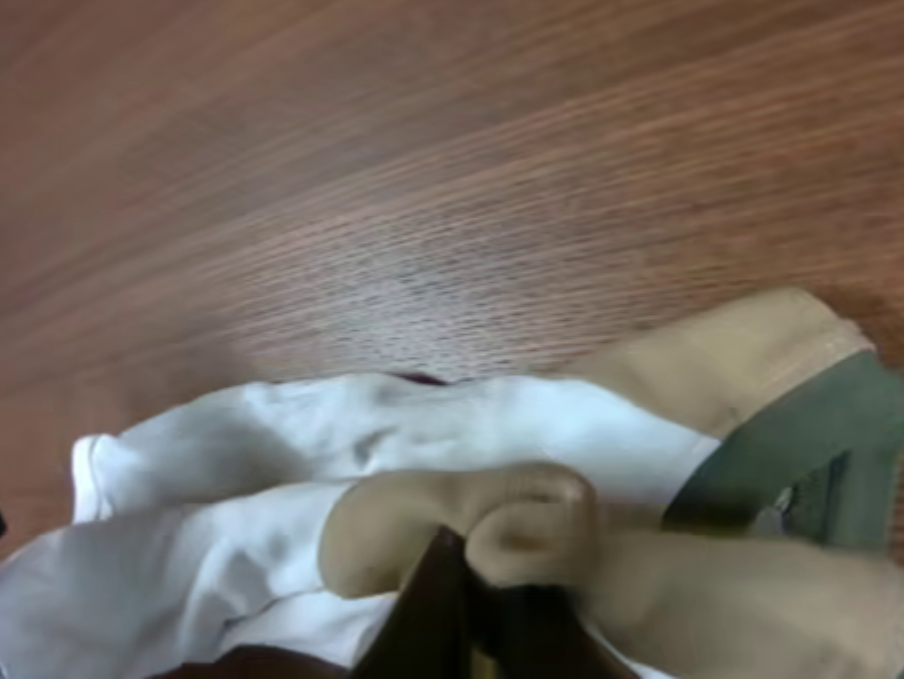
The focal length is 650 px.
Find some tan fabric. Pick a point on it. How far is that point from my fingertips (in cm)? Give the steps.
Where the fingertips would meet: pixel (493, 555), depth ≈ 9.5 cm
Tan fabric: pixel (711, 366), depth ≈ 15.2 cm
Ahead = object depth - fingertip depth = 15.2 - 9.5 = 5.7 cm
Right of the fingertips ≈ 5.1 cm
Down from the fingertips ≈ -2.3 cm
Total distance = √(ahead² + right² + down²) = √(5.7² + 5.1² + (-2.3)²) = 8.0 cm
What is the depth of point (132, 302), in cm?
28.3
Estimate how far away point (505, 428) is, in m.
0.17
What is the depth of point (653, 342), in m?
0.16
